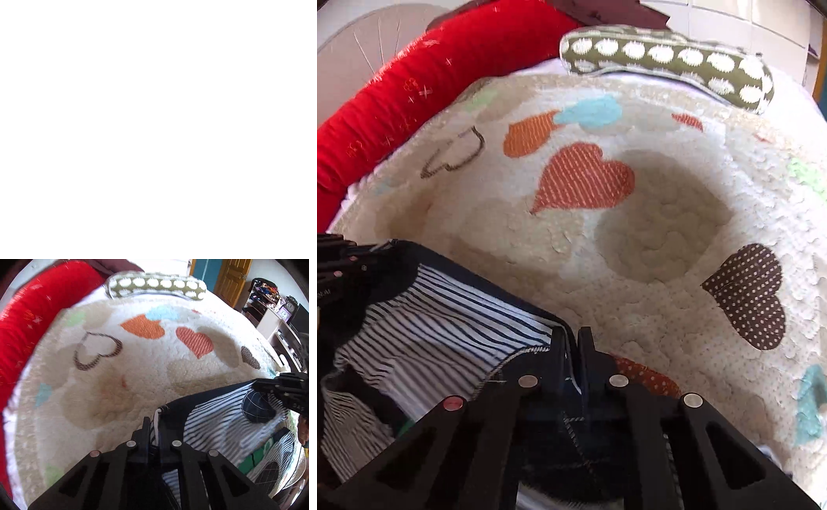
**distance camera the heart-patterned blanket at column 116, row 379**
17.8 cm

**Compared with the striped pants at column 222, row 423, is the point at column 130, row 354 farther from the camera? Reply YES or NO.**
YES

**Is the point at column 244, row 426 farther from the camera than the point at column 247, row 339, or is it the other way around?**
the point at column 247, row 339

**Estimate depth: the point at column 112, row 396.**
16.3 cm

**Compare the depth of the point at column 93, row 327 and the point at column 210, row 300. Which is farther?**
the point at column 210, row 300

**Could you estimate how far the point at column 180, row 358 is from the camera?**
20.4 cm

